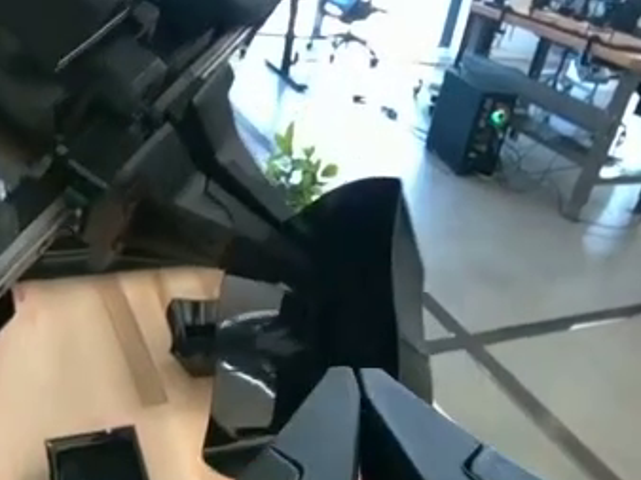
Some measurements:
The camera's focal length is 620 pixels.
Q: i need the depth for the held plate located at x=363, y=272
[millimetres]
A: 206 millimetres
